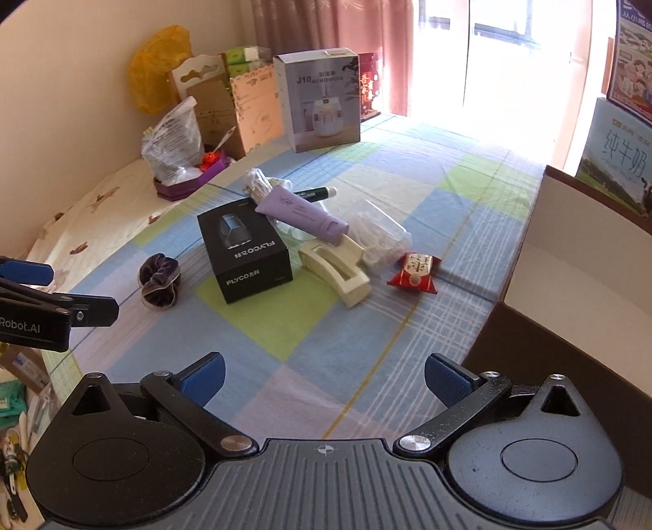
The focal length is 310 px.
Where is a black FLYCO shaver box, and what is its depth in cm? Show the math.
Pixel: (247, 252)
Edges: (210, 260), (278, 234)
Size in pixels = √((278 − 210)² + (260 − 234)²) = 73 px
Real size ≈ 7.2 cm
Distance = focal length × real size / size in pixels = 310 × 7.2 / 73 = 30.6 cm
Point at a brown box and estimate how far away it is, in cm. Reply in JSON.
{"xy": [571, 312], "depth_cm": 24.8}
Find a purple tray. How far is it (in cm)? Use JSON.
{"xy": [182, 190], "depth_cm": 93.2}
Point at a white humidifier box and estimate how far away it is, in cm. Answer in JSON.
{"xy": [327, 111], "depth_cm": 46.1}
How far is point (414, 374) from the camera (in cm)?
23.5
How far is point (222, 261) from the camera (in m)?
0.279
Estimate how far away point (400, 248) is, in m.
0.298
